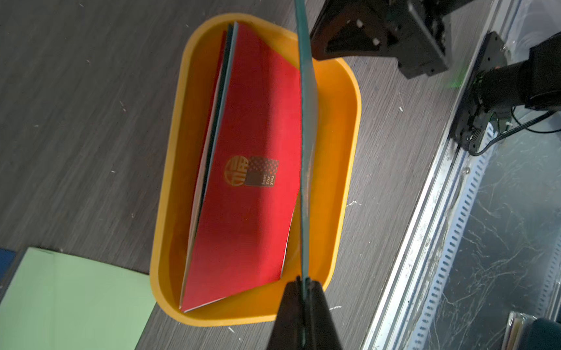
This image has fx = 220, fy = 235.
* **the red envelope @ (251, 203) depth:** 20 centimeters
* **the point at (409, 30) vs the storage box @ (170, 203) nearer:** the point at (409, 30)
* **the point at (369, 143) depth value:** 30 centimeters
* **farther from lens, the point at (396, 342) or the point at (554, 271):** the point at (554, 271)
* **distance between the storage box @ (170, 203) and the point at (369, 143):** 25 centimeters
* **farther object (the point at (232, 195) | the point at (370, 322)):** the point at (370, 322)
